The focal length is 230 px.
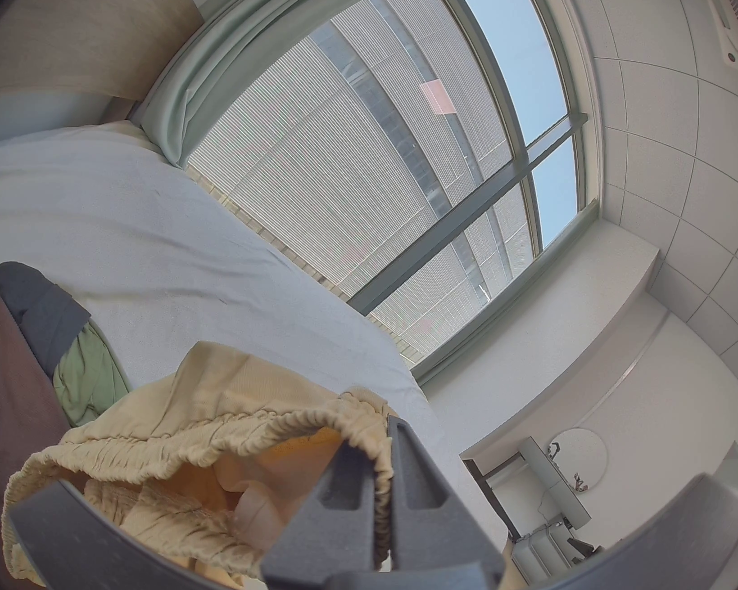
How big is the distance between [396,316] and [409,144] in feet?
3.793

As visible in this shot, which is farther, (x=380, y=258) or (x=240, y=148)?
(x=380, y=258)

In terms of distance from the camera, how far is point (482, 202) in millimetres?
1400

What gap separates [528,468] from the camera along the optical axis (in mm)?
1634

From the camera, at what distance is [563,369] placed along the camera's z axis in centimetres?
148.2

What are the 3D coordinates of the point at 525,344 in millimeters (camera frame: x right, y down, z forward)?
(1356, 433, 1754)

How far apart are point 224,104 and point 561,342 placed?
262.4 cm

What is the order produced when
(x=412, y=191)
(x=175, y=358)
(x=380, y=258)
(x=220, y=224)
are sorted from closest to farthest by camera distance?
(x=175, y=358), (x=220, y=224), (x=412, y=191), (x=380, y=258)

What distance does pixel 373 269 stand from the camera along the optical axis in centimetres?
155.3

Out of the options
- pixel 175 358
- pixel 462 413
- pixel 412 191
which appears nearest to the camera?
pixel 175 358

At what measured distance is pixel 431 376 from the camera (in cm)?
203.1

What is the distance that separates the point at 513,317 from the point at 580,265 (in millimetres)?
883

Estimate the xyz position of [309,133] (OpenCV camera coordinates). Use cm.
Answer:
(-28.1, -74.8, 93.4)

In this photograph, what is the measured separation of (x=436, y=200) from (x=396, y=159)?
15.96 inches

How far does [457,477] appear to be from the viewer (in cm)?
78.4

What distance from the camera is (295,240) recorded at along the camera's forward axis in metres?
1.222

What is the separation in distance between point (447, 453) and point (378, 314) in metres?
1.001

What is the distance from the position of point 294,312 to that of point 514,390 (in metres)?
1.838

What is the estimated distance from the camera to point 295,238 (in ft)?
3.991

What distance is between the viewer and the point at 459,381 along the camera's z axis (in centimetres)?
193.1

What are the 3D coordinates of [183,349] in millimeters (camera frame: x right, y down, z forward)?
(-318, 91, 331)

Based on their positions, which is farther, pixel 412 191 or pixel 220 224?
pixel 412 191

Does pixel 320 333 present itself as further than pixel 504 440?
No
